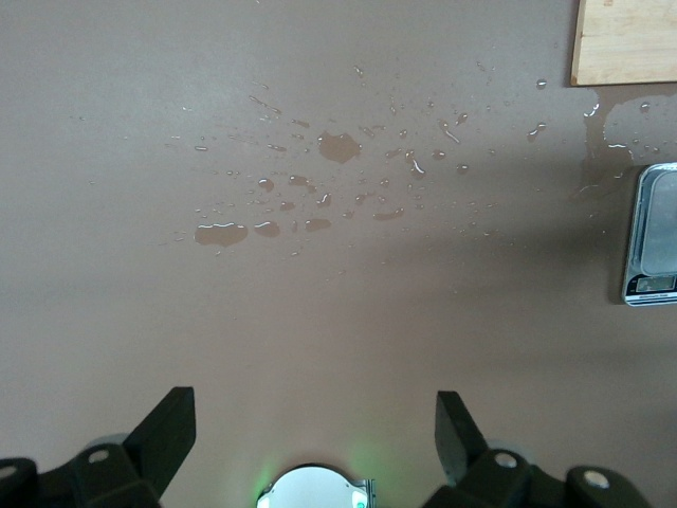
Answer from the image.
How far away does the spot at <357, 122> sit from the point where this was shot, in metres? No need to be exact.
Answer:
Close to 0.53 m.
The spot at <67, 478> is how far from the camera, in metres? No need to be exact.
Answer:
Roughly 0.10 m.
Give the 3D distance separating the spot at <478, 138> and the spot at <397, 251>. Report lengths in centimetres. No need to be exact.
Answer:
roughly 19 cm
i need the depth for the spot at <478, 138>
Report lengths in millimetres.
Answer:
537 mm or so.
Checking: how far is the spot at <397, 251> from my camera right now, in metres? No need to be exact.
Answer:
0.58 m from the camera.
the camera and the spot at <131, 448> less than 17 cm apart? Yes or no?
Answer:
yes
